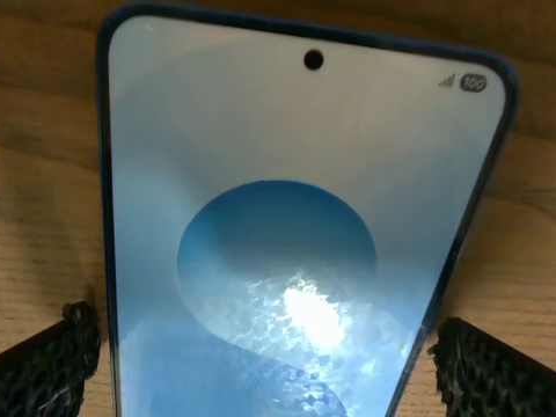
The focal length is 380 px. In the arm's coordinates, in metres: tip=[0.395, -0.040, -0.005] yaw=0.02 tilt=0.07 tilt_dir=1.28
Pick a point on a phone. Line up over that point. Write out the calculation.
Phone: pixel (304, 138)
Going straight down, the gripper lands at: (263, 342)
Offset right in the picture ≈ 0.008 m
Offset up in the picture ≈ 0.053 m
Picture right, in the arm's axes = (cos(yaw), sin(yaw)) = (cos(0.02), sin(0.02)) = (1.000, 0.020)
Picture up, in the arm's axes = (-sin(yaw), cos(yaw)) = (-0.020, 1.000)
Move = offset right * picture right + offset up * picture up = 0.008 * (1.000, 0.020) + 0.053 * (-0.020, 1.000) = (0.007, 0.053) m
Goal = tip + move = (0.395, -0.040) + (0.007, 0.053) = (0.402, 0.013) m
Length of the move = sqrt(0.007^2 + 0.053^2) = 0.053 m
Lined up to begin with (within 0.02 m)? 0.053 >= 0.02, so no
